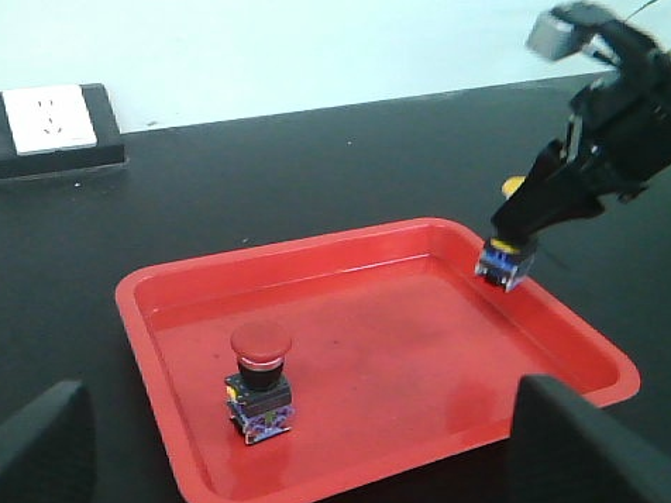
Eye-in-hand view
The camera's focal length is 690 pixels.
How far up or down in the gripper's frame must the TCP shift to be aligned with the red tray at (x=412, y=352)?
It's 20.2 centimeters down.
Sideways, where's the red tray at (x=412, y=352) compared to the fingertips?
About 8.6 centimeters to the right, I think.
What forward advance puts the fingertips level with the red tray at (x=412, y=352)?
It's 37.2 centimeters.
